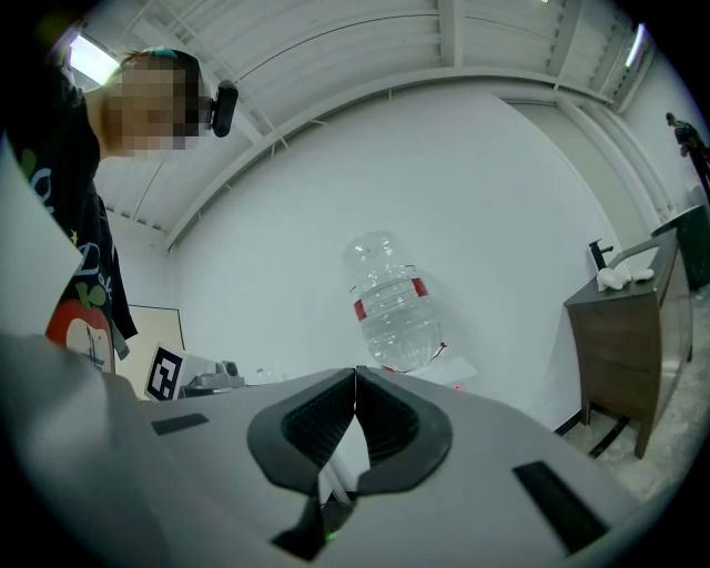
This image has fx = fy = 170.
Estimate depth: the bottle at 391,305. Round it.
46 cm

How far off is the surface at 235,242 from whoever took this picture? Round it.
112 cm

The bottle at 391,305 to the surface at 202,277, how far? Round it.
168 cm

dist the surface at 235,242 to the surface at 321,327? Round it.
99 cm

Of the two, the surface at 321,327 and the surface at 311,178, which is closest to the camera?
the surface at 321,327

